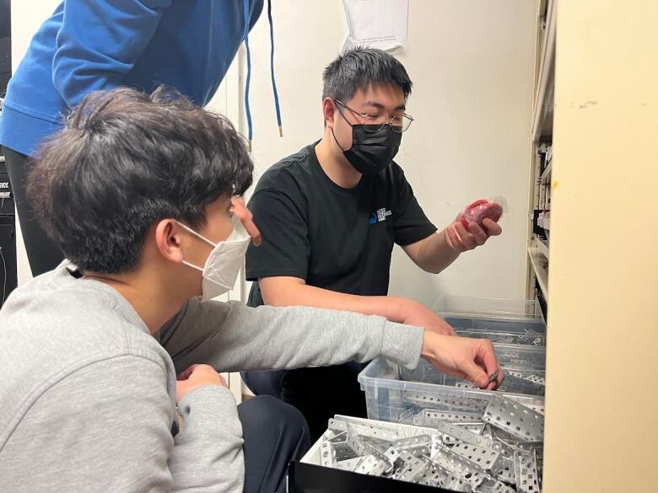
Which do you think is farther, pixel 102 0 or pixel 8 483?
pixel 102 0

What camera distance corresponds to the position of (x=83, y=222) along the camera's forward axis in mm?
612

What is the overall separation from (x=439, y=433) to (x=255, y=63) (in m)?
1.71

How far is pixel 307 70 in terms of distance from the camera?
196 cm

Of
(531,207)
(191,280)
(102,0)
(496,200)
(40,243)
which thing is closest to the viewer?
(191,280)

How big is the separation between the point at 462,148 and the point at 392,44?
17.8 inches

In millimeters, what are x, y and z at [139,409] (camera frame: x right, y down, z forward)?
(-186, 160, 499)

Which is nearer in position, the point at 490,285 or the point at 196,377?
the point at 196,377

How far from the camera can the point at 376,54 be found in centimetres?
126

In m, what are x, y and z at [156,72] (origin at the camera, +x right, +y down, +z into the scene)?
(-0.35, -0.35, 1.03)

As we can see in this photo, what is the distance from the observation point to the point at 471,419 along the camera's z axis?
2.64 ft

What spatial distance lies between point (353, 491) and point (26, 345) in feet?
1.27

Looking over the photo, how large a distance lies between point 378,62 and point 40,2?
1552mm

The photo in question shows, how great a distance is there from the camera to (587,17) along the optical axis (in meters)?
0.49

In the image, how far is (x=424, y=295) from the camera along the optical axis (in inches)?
74.8

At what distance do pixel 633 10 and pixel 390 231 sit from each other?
1.01 meters

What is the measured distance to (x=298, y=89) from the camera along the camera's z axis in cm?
198

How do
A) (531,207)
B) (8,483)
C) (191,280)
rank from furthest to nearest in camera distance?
1. (531,207)
2. (191,280)
3. (8,483)

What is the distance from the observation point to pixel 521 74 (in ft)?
5.57

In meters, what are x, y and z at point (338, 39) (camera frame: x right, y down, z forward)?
(0.04, -0.78, 1.91)

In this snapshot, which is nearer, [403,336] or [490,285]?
[403,336]

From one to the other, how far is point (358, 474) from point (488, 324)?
0.84 meters

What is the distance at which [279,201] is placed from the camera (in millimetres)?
1206
